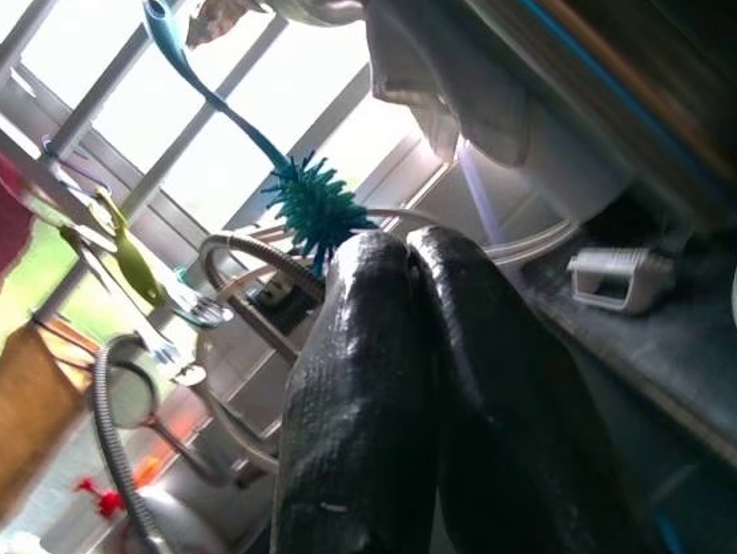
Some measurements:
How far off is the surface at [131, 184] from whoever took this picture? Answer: 57.6cm.
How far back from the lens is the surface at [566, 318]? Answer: 37.3cm.
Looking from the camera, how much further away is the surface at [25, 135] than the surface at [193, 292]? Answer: 9.1cm.
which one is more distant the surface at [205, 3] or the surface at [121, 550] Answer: The surface at [121, 550].
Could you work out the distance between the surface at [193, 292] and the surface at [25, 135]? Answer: 30.1cm.
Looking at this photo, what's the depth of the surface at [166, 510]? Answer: 54.8cm.
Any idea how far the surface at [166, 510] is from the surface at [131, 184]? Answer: 35.6cm.
